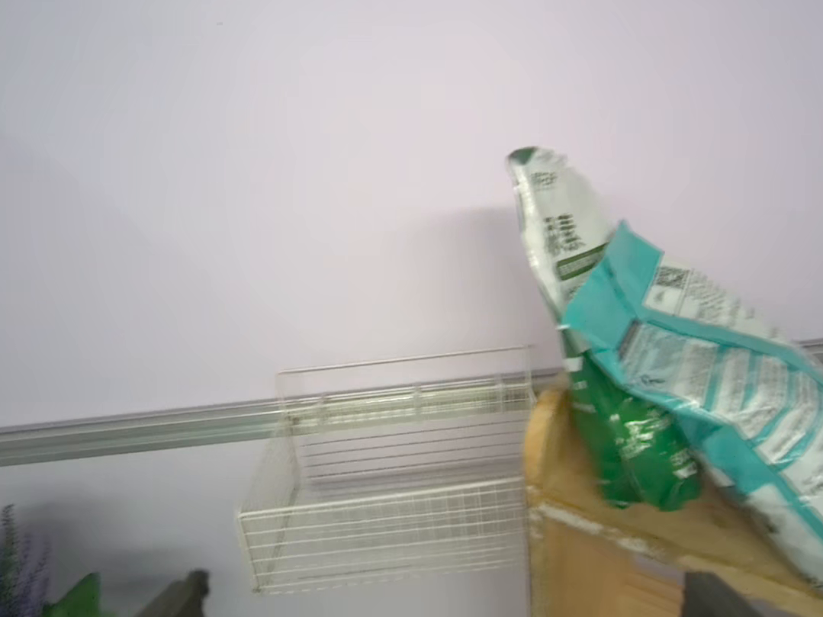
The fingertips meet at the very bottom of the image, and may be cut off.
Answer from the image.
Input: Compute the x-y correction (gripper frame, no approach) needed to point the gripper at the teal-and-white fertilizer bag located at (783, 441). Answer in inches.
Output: right by 6.1, down by 2.5
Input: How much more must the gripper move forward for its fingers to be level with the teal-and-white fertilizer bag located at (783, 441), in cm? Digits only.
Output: 12.1
